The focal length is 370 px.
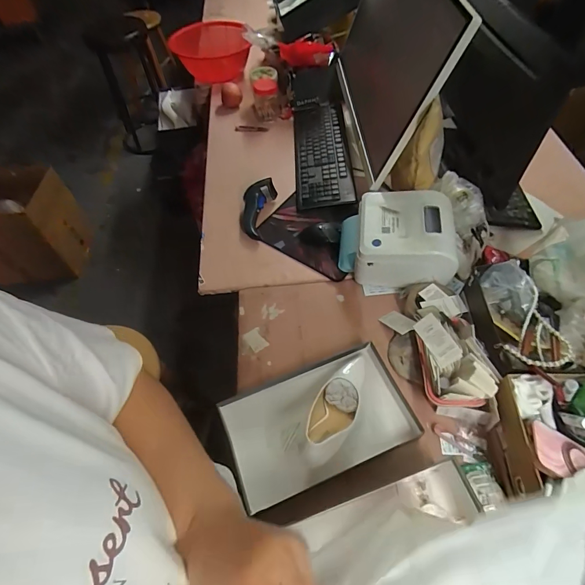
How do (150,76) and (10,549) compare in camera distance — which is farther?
(150,76)

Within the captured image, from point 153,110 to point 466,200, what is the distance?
6.086 feet

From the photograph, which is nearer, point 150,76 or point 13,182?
point 13,182

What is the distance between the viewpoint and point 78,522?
207mm

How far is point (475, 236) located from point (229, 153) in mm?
720

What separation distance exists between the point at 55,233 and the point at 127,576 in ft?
5.25

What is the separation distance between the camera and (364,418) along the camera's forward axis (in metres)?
0.62

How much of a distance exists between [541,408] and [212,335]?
1.24 m

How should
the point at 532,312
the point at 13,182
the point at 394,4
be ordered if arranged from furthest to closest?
the point at 13,182 → the point at 394,4 → the point at 532,312

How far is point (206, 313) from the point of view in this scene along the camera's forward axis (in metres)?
1.60

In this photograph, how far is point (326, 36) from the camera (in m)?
1.09

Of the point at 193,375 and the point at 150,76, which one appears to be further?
the point at 150,76

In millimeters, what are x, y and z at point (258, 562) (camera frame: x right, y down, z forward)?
(-21, 166, 226)

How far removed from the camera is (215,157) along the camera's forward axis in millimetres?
1095

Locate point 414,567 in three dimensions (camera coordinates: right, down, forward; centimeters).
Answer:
(8.2, 18.5, 24.7)

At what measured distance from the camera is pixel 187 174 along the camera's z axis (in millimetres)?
1568

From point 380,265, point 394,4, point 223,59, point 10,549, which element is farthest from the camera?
point 223,59

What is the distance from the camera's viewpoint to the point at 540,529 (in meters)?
0.26

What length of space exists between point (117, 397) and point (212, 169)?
893 mm

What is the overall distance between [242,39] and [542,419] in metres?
1.26

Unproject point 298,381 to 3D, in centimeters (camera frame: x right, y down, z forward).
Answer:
(1.1, 16.3, 67.4)

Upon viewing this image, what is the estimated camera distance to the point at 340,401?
2.085 ft

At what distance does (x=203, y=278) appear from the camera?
824 millimetres
